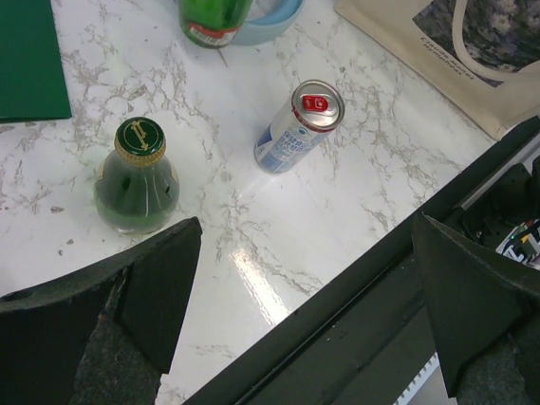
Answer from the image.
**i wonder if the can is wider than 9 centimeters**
nope

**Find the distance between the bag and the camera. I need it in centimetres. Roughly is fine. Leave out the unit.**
45

